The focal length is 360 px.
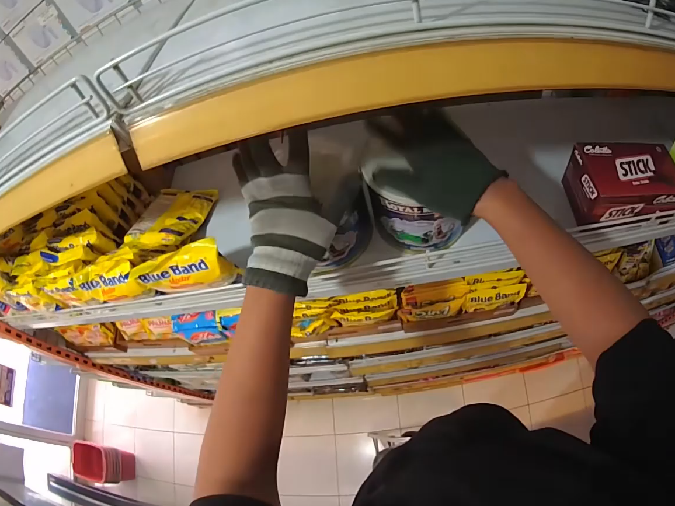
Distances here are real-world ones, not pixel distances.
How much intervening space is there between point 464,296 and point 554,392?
164.7cm

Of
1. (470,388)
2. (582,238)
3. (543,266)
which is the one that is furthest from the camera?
(470,388)

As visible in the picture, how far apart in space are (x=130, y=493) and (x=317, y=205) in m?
2.67

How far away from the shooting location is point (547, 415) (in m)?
1.69

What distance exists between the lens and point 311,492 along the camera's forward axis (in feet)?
5.35

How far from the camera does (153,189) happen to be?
738 mm

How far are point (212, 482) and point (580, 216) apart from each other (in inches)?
24.62

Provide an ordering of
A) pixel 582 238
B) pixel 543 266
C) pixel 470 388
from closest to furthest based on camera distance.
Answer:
1. pixel 543 266
2. pixel 582 238
3. pixel 470 388

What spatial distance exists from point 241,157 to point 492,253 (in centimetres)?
38.5

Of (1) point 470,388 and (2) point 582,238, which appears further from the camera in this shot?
(1) point 470,388

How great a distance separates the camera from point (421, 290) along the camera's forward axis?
0.72 meters

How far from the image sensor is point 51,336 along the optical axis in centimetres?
90.4

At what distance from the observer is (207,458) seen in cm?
30.2

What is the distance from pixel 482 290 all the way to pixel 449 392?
151.4cm

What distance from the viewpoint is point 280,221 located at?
1.287 ft

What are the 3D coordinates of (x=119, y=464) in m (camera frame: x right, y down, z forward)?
(-1.533, 1.504, 1.861)

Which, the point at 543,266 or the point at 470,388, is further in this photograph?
the point at 470,388

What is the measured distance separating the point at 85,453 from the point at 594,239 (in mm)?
2938

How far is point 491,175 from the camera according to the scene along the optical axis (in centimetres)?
37.7

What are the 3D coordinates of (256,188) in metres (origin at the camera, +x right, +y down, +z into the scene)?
(-0.094, -0.075, 0.405)

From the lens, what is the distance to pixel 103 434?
219.2cm

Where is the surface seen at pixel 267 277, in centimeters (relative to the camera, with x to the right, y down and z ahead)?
(-7.3, 2.5, 37.2)
